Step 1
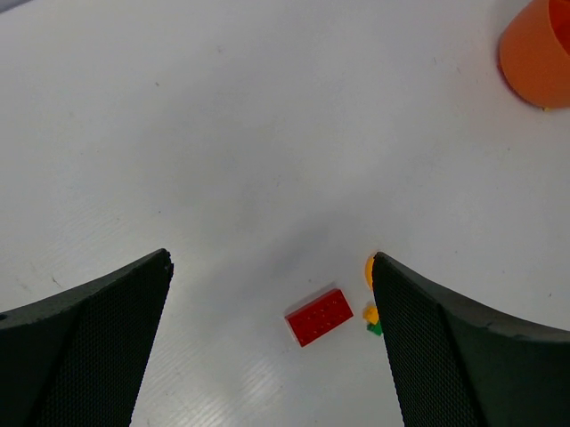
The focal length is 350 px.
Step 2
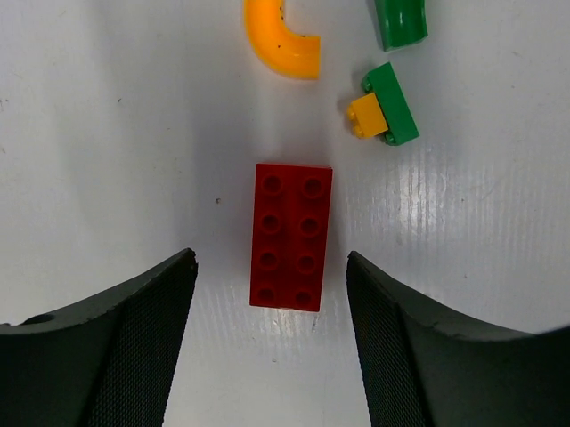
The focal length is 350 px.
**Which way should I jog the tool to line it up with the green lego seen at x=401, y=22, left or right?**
Right

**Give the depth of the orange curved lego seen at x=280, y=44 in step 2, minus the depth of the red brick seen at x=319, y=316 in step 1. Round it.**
-21 cm

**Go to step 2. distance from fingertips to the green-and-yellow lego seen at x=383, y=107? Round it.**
8 cm

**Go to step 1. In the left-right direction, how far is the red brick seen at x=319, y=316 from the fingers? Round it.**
4 cm to the right

